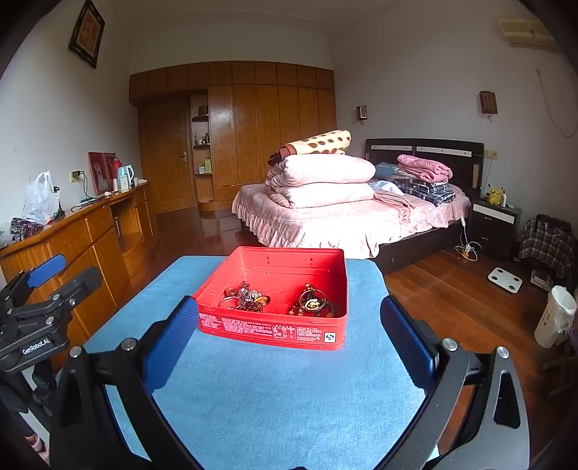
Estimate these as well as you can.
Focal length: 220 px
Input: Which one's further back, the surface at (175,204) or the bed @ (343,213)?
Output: The surface at (175,204).
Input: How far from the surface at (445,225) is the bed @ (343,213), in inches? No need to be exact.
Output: Approx. 40 in.
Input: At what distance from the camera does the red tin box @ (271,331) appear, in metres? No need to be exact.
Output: Approx. 0.30 m.
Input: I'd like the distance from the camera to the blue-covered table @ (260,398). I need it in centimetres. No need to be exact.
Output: Approx. 22 cm.
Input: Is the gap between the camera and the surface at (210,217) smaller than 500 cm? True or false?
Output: True.
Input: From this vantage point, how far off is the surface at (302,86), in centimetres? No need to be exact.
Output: Approx. 322 cm.
